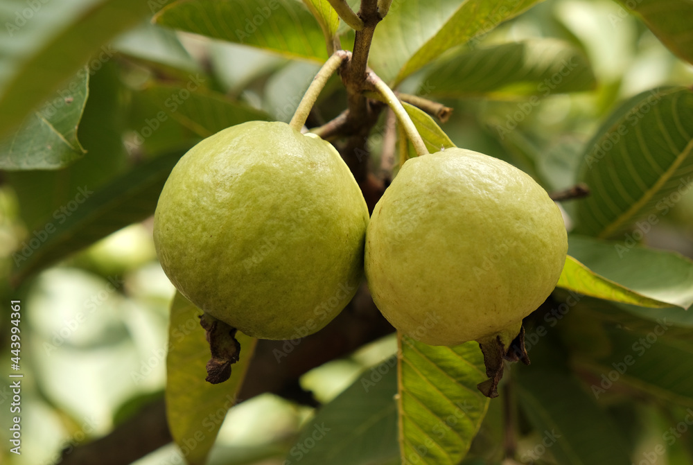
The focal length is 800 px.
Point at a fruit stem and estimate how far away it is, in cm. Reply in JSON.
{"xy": [399, 113], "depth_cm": 27.9}
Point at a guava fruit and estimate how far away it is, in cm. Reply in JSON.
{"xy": [462, 249], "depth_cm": 24.0}
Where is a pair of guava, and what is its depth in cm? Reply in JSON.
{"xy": [323, 238], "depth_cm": 25.2}
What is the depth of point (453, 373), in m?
0.310
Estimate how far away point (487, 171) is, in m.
0.253
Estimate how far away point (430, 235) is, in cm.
24.3
